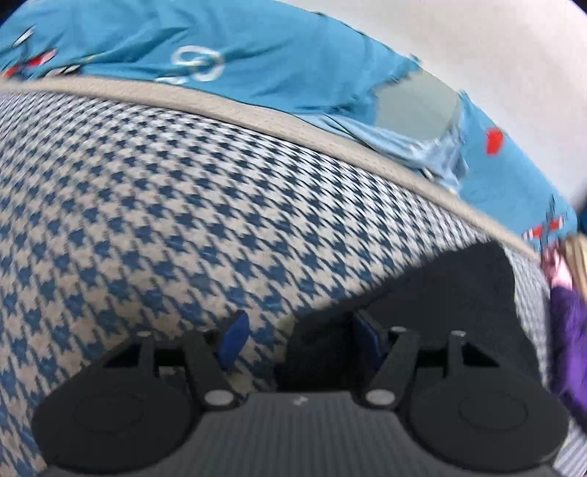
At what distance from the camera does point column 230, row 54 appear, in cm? 28.3cm
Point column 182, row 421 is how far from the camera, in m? 0.049m
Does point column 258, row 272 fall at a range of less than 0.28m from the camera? yes
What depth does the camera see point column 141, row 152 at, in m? 0.219m
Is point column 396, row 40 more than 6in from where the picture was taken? yes
